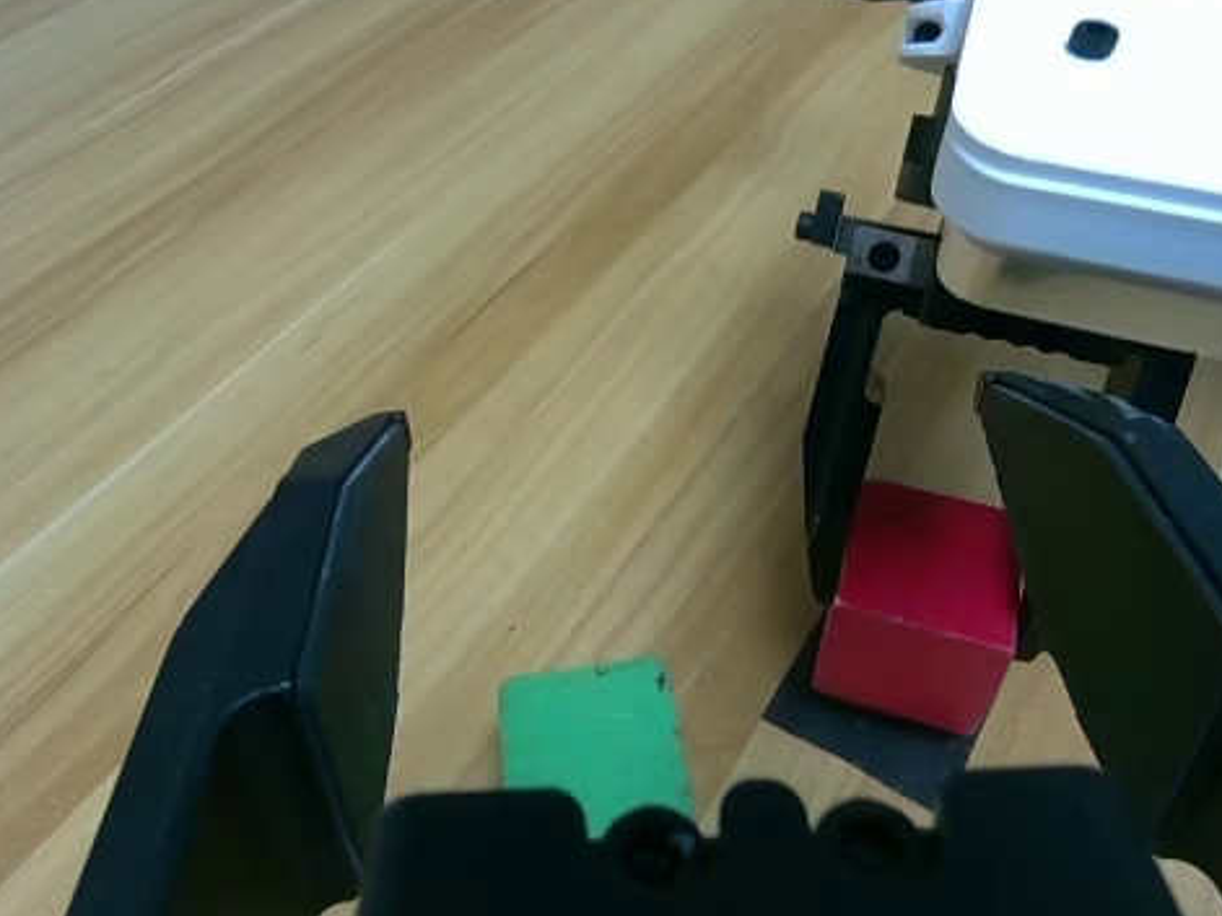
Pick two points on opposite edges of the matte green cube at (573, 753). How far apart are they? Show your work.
Actual span ≈ 4.1 cm
Edge pixels: (501, 764), (681, 737)
Apparent span = √((681 - 501)² + (764 - 737)²) = 182 px
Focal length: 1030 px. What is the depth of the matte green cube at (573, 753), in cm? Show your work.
Distance = focal length · actual span / apparent span = 1030 · 4.1 / 182 = 23.2 cm
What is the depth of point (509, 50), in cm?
50.9
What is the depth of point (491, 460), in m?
0.330
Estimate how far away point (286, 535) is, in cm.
9.7
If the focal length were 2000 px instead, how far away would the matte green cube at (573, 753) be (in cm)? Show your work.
Distance = focal length · actual span / apparent span = 2000 · 4.1 / 182 = 45.1 cm
